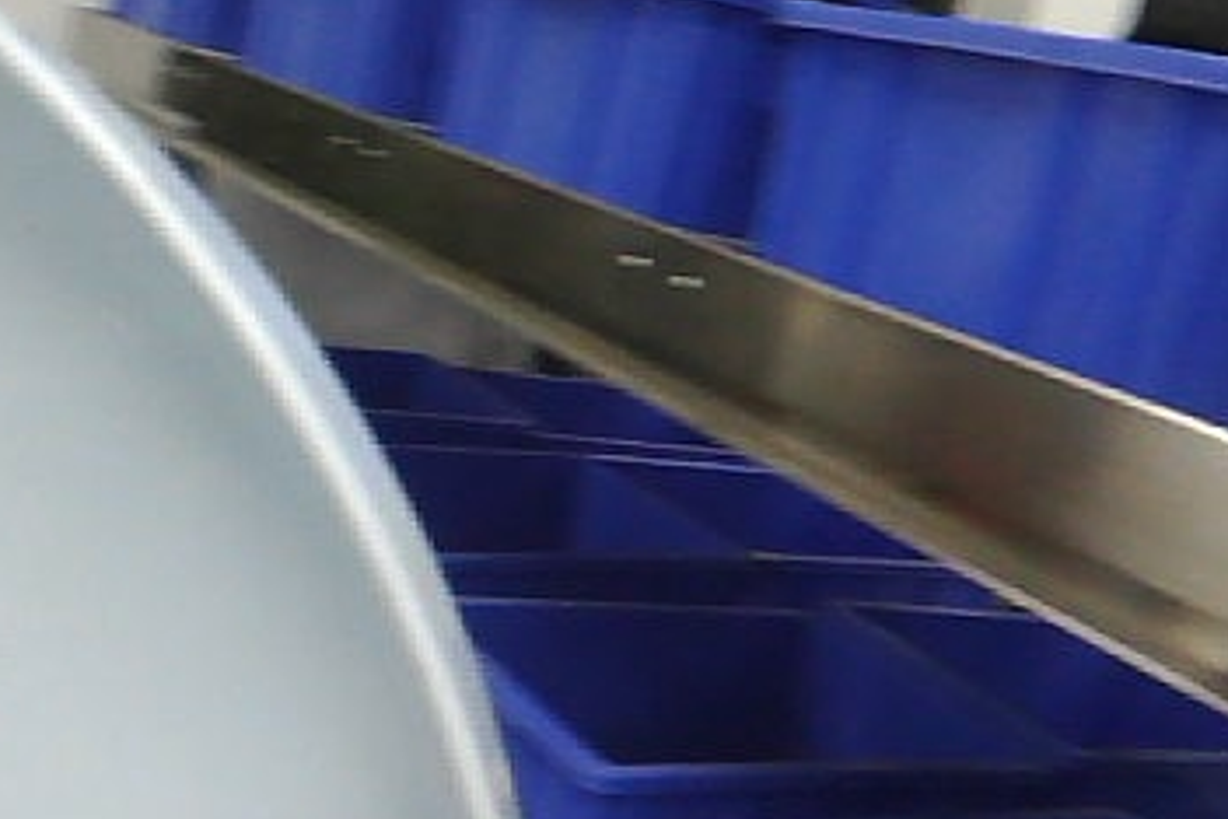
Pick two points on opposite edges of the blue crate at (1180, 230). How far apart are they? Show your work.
Real size: about 15.1 cm
Opposite edges: (1140, 393), (1223, 60)
Size in the image = sqrt((1223 - 1140)^2 + (393 - 60)^2) = 343 px
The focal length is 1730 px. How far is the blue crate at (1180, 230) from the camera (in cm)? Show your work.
Distance from the camera = focal length * real size / size in the image = 1730 * 15.1 / 343 = 76.2 cm
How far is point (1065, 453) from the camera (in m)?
0.796
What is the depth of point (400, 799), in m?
0.129
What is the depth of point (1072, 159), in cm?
83.8
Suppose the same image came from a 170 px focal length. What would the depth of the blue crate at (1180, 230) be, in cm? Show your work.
Distance from the camera = focal length * real size / size in the image = 170 * 15.1 / 343 = 7.5 cm
